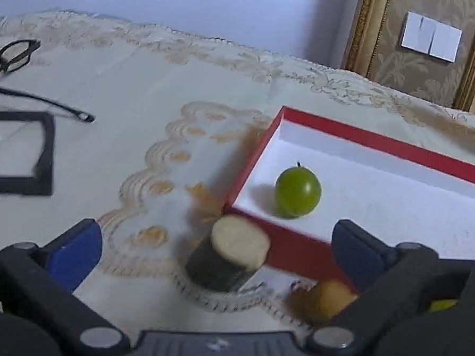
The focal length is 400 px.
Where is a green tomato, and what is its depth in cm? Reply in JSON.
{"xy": [298, 188], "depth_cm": 26.4}
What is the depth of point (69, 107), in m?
0.351
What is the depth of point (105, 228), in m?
0.237
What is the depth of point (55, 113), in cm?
35.6
